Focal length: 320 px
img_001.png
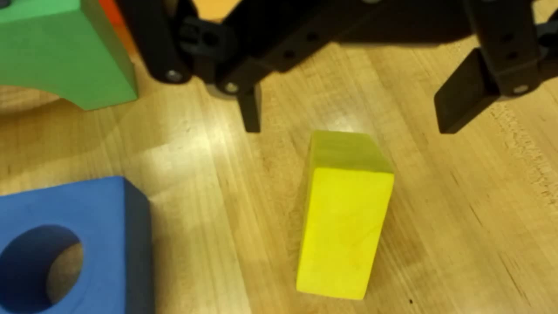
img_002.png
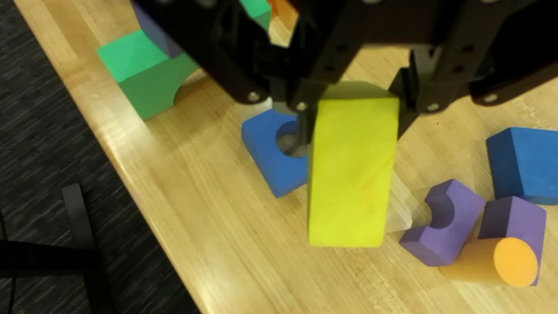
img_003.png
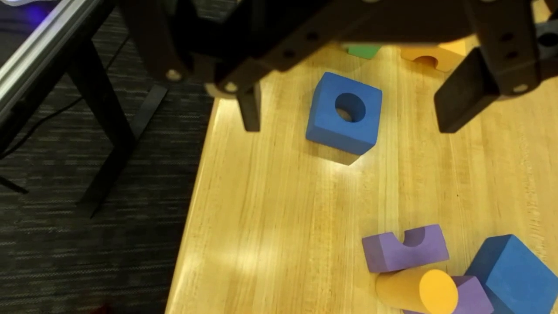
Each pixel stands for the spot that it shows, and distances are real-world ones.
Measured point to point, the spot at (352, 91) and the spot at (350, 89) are 0.4cm apart.
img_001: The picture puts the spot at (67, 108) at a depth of 22.7cm.
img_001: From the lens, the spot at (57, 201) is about 16.1cm away.
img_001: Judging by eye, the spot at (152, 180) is 20.8cm from the camera.
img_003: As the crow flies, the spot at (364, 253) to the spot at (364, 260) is 0.8cm.
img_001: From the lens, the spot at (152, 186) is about 20.6cm away.
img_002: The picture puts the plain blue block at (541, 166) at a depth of 28.9cm.
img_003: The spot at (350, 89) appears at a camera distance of 34.7cm.
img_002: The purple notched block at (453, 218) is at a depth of 26.2cm.
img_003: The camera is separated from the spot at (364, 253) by 32.7cm.
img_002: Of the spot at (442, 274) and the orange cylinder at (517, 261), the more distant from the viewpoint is the spot at (442, 274).
